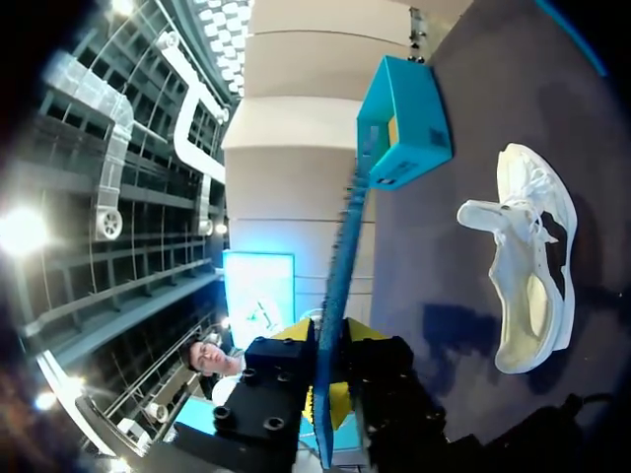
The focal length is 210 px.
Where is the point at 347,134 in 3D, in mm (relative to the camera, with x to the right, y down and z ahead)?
(160, -944, 1640)

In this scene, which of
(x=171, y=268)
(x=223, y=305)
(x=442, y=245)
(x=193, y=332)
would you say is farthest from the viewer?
(x=223, y=305)

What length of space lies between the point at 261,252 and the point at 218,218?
6150 millimetres

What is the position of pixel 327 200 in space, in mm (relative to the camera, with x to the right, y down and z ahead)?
(-13, -384, 1874)

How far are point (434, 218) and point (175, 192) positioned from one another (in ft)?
22.659

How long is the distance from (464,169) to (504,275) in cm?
27.1

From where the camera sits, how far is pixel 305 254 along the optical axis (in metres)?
1.995

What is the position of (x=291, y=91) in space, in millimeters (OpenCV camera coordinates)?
(-388, -1552, 1694)

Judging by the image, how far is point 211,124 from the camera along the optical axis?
525.3 centimetres

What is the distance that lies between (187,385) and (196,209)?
6.094 metres

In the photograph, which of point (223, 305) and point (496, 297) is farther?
point (223, 305)

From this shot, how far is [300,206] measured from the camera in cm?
189.1

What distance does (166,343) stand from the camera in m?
4.336

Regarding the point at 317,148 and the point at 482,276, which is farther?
the point at 317,148

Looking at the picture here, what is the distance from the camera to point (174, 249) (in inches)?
213.38

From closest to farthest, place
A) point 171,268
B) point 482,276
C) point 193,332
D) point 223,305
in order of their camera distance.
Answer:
1. point 482,276
2. point 171,268
3. point 193,332
4. point 223,305

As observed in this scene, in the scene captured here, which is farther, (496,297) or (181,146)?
(181,146)

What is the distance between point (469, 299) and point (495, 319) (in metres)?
0.081

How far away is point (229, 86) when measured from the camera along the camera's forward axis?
14.957ft

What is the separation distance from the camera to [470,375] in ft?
0.896

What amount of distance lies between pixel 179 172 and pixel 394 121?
22.180 ft

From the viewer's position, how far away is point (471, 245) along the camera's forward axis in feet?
1.105

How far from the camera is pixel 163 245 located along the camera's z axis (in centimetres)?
485.2
